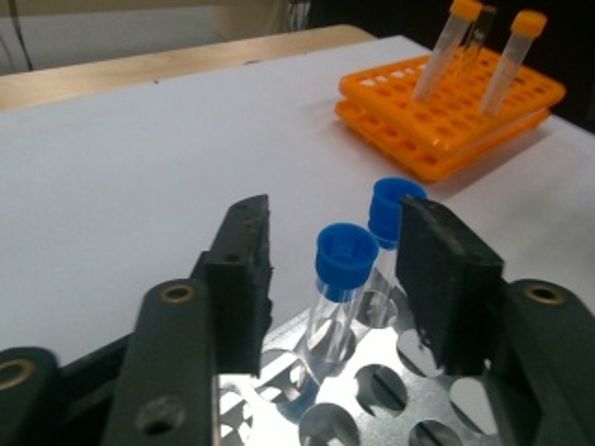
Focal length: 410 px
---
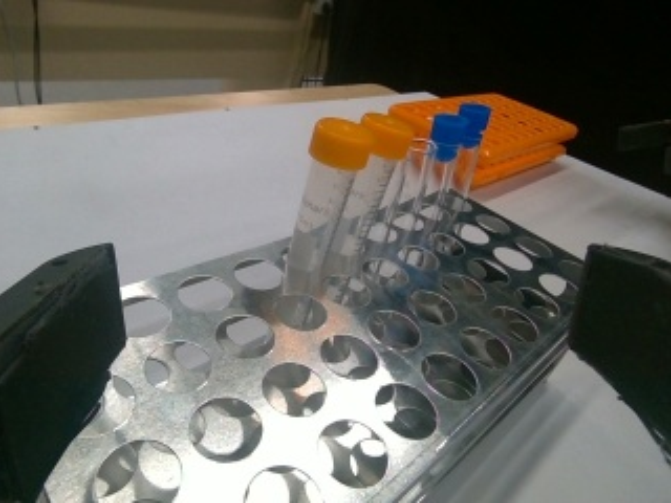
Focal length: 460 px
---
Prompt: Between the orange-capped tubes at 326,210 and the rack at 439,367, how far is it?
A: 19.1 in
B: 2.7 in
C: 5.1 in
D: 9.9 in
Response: B

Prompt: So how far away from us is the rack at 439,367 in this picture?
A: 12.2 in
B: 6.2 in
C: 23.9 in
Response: B

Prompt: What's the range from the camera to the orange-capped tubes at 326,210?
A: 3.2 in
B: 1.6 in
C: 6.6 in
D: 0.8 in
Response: C

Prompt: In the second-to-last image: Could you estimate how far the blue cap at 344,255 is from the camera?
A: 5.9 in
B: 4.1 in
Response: B

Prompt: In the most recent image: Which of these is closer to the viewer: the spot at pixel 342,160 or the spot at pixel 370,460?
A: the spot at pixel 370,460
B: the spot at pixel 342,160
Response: A

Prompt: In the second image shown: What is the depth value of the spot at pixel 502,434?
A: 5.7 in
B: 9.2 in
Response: B

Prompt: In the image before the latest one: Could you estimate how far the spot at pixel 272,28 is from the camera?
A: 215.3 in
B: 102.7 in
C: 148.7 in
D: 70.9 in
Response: D

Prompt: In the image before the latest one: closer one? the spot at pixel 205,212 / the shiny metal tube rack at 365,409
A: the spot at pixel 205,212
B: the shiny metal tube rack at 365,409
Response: B

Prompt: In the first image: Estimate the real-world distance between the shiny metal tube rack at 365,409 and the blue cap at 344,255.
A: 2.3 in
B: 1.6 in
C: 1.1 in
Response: A

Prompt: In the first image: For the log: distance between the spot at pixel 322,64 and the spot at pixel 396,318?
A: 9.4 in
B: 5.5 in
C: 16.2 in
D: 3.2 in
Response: C

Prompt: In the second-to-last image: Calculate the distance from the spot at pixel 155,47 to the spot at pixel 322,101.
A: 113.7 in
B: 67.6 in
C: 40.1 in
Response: B

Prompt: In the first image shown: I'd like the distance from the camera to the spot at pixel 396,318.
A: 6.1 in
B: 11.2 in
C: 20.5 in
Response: A

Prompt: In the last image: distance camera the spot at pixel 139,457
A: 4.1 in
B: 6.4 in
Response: A

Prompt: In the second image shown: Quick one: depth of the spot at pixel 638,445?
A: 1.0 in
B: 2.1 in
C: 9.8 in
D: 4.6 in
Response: C

